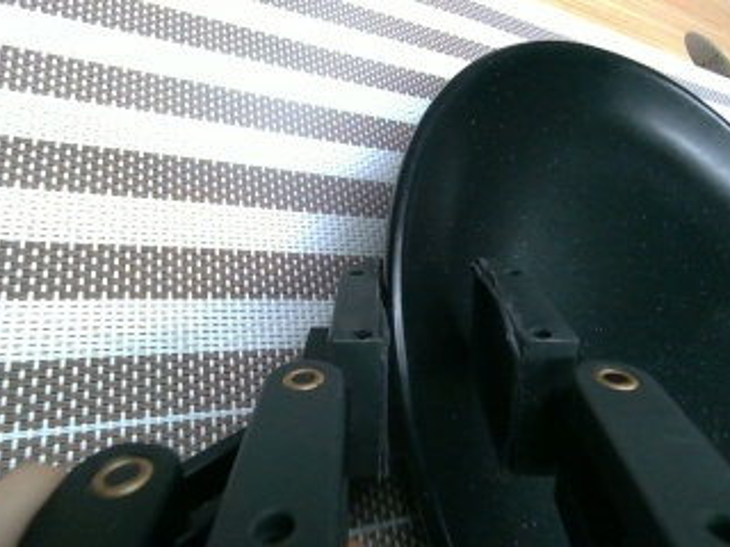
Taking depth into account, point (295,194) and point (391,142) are 3.7 centimetres apart.
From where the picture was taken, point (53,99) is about 10.5 centimetres away.
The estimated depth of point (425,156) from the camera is 10.6 centimetres.
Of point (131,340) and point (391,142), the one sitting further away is point (391,142).
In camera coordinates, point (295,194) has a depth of 12.1 centimetres.
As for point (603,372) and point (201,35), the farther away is point (201,35).
